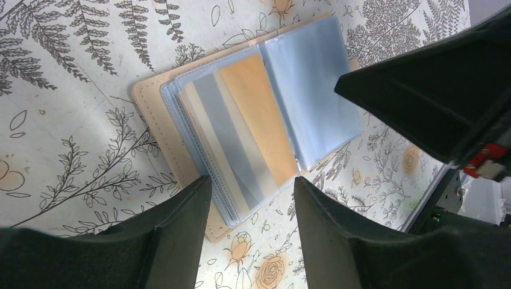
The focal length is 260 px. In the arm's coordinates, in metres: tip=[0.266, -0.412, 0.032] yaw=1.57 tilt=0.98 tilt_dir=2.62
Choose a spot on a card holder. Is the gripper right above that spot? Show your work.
Card holder: pixel (263, 118)
Going straight down, the gripper lands at: (241, 176)
Gap right in the image ≈ 0.016 m
Gap up in the image ≈ 0.035 m
Image right, in the arm's axes = (cos(yaw), sin(yaw)) = (cos(1.57), sin(1.57)) = (0.001, 1.000)
Image up, in the arm's axes = (-sin(yaw), cos(yaw)) = (-1.000, 0.001)
Move = gap right × image right + gap up × image up = 0.016 × (0.001, 1.000) + 0.035 × (-1.000, 0.001) = (-0.035, 0.016) m
New position = tip + move = (0.266, -0.412) + (-0.035, 0.016) = (0.231, -0.396) m
Length of the move = √((-0.035)² + 0.016²) = 0.038 m
Lined up (within 0.02 m)? 0.038 ≥ 0.02, so no
